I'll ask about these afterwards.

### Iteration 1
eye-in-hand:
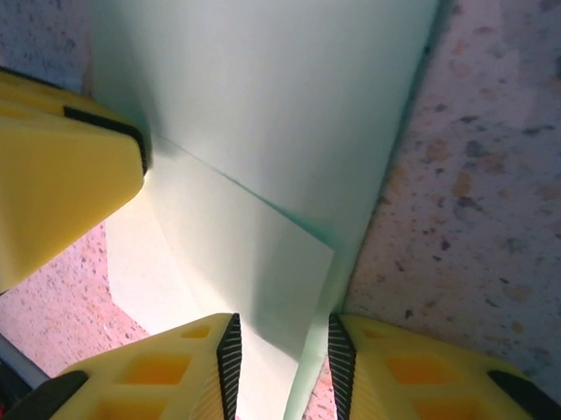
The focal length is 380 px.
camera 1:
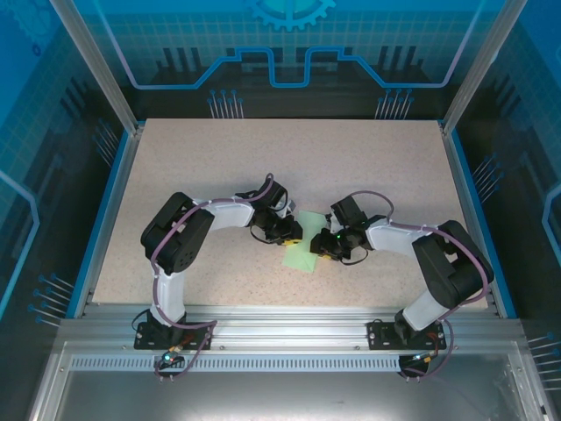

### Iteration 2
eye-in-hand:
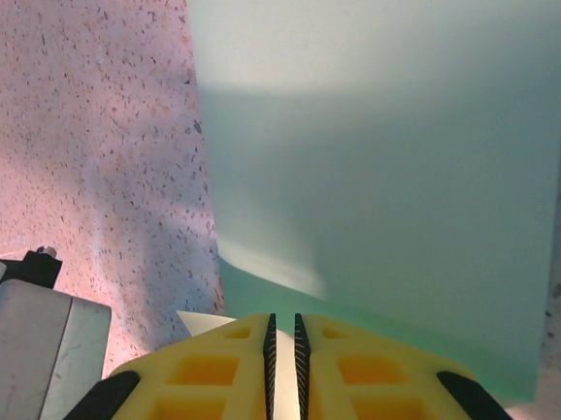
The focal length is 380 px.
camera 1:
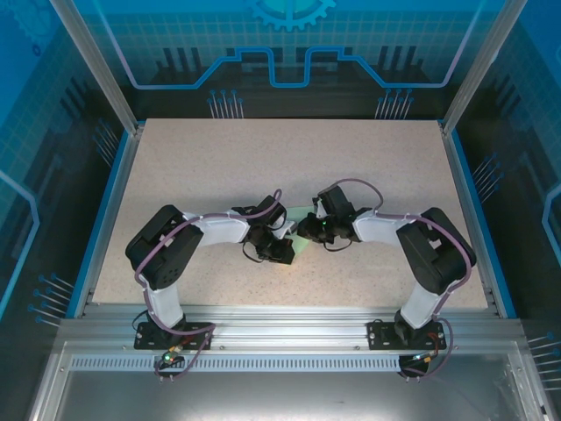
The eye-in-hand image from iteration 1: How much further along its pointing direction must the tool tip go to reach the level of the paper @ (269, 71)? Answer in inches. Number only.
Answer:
0.6
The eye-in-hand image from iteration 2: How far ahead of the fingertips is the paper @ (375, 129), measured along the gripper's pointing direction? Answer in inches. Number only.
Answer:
0.8
